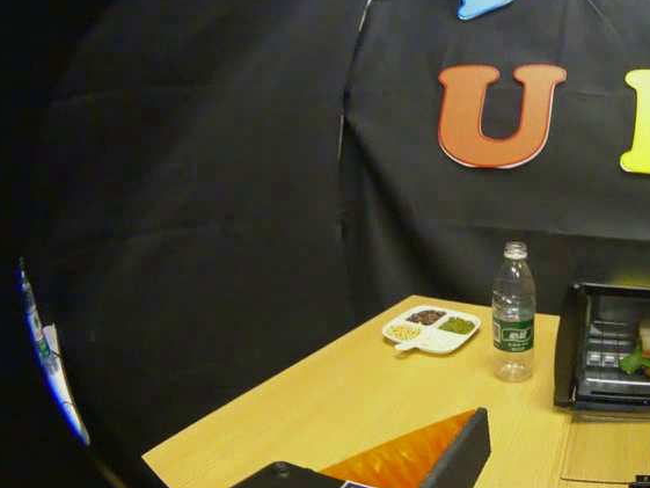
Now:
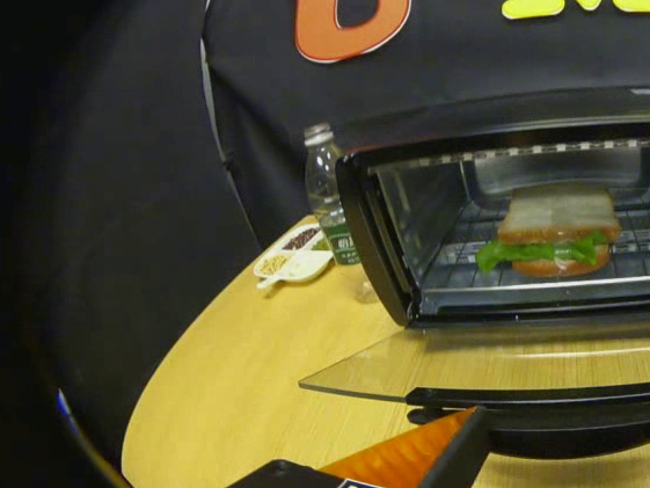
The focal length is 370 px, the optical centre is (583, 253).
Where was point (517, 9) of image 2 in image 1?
[632, 163]
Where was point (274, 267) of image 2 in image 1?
[404, 334]
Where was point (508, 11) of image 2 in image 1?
[625, 163]
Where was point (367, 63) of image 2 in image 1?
[501, 176]
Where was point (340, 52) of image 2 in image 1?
[479, 160]
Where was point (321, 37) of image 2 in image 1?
[464, 138]
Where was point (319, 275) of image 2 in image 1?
[454, 351]
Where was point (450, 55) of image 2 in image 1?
[573, 190]
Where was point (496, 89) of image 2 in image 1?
[605, 228]
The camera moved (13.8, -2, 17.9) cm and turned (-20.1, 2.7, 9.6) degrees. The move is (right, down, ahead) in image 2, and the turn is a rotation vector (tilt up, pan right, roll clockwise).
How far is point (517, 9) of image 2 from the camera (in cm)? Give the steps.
In image 1: (632, 163)
Lens distortion: too large to triangulate
Estimated depth: about 54.2 cm
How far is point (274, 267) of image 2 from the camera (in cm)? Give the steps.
In image 1: (404, 334)
Lens distortion: too large to triangulate
Estimated depth: about 41.5 cm
